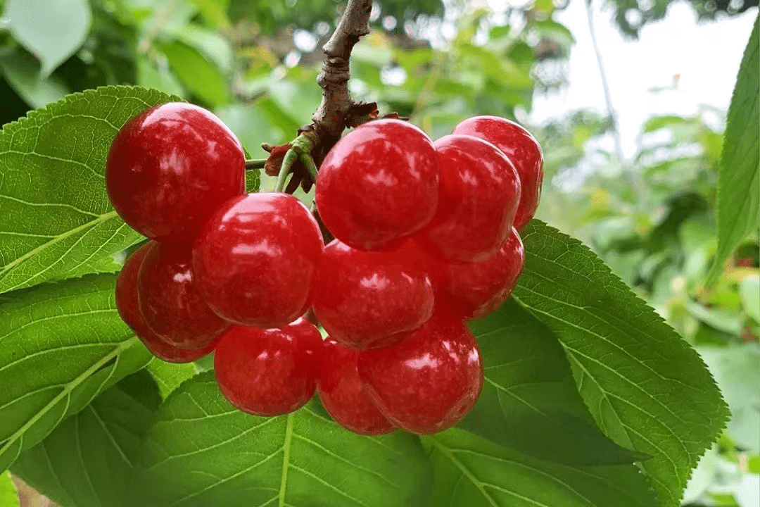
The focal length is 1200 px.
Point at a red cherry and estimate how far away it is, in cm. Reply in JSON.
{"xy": [172, 170], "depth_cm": 18.7}
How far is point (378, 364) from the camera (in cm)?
19.2
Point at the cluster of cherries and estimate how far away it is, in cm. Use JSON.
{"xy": [349, 285], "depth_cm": 18.3}
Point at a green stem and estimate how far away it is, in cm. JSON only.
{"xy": [286, 170], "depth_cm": 19.7}
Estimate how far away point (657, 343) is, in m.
0.231
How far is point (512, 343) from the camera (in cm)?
22.4
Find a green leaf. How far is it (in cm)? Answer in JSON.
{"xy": [535, 393], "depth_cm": 22.1}
